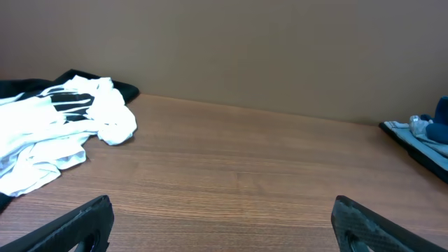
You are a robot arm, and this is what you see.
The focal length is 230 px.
* **the white cloth @ column 43, row 139 horizontal side vs hand:** left
* **remaining gripper advance to the white cloth @ column 43, row 139:** 223 mm
